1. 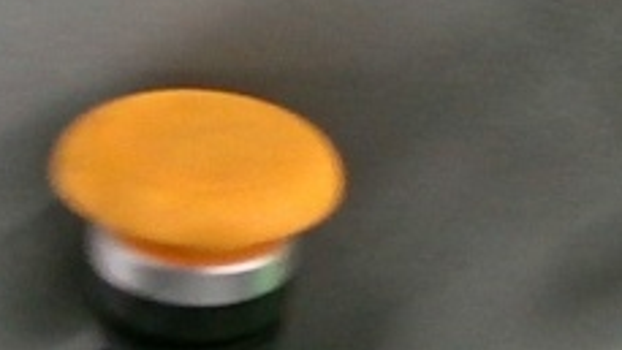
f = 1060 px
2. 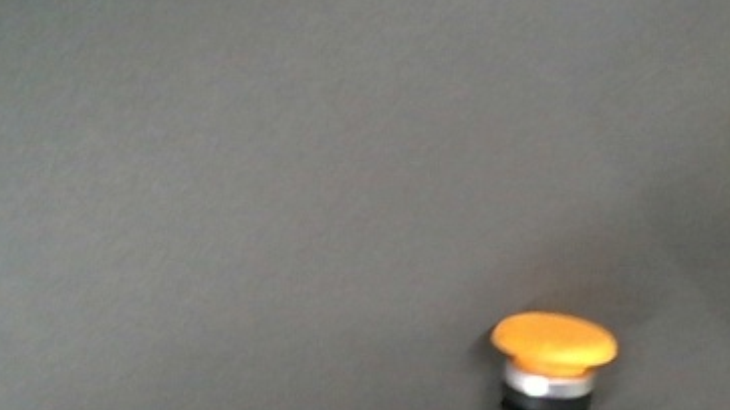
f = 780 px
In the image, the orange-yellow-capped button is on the right.
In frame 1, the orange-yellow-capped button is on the left.
